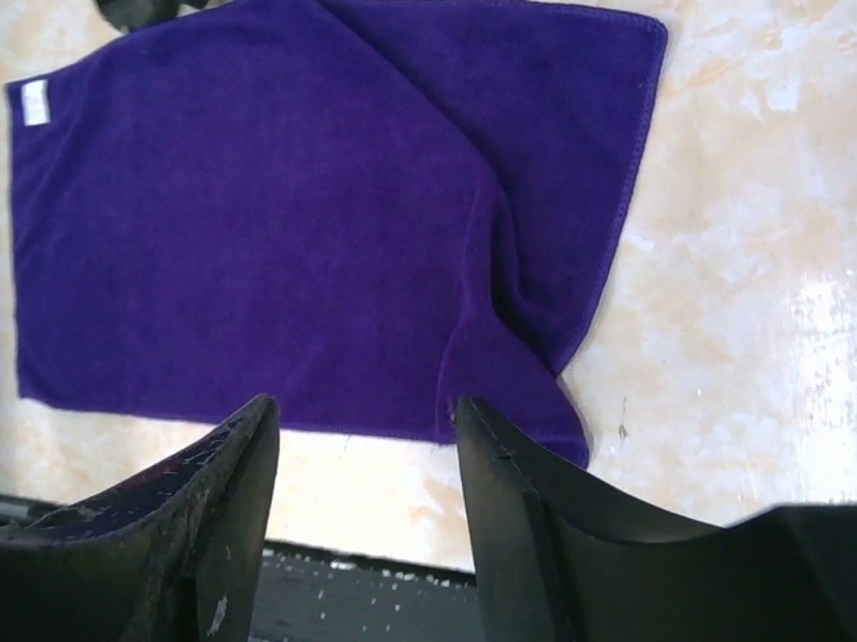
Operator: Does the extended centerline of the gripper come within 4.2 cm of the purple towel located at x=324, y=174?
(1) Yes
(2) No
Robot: 2
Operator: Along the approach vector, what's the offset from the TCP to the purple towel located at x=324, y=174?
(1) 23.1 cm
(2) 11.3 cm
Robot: 1
